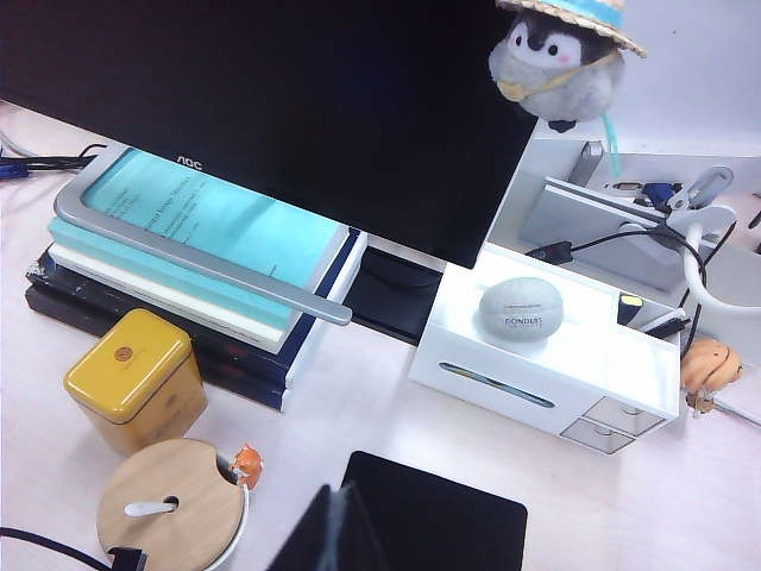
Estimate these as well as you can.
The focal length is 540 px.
Judging by the wrist camera, the tool tip reaches alignment with the wooden lid at x=183, y=540 by moving down.
The left/right gap between the gripper fingers and the yellow tin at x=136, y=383 measures 186 millimetres to the left.
The side-to-side move that centers the gripper on the wooden lid at x=183, y=540 is 144 millimetres to the left.
Seen from the camera, the yellow tin lies at a depth of 410 millimetres.
The remaining forward travel before the fingers are even with the wooden lid at x=183, y=540 is 176 millimetres.
